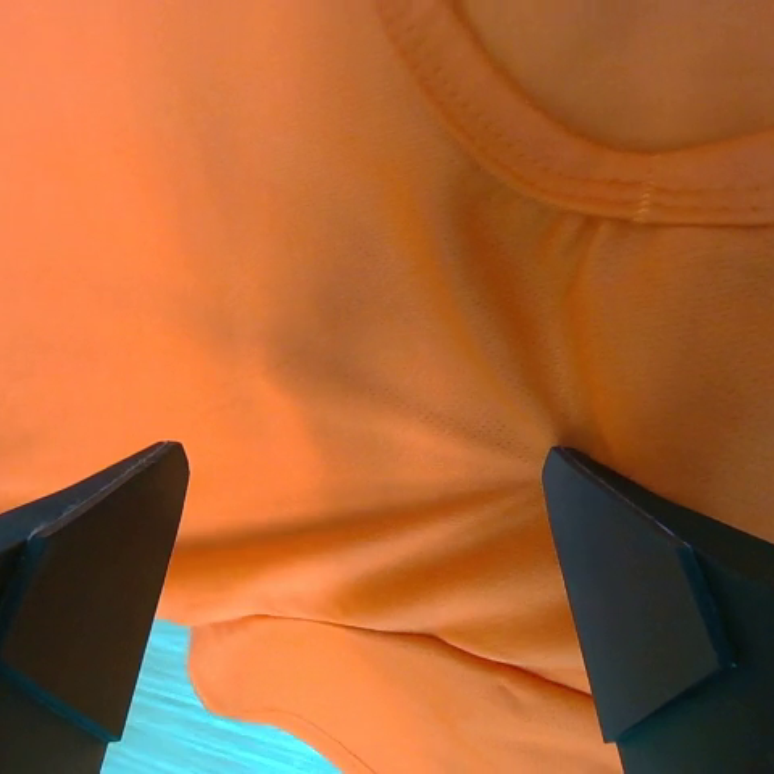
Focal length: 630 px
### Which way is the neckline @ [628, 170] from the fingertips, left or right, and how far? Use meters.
0.050 meters right, roughly.

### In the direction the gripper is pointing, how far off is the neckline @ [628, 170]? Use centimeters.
Approximately 2.3 centimeters.

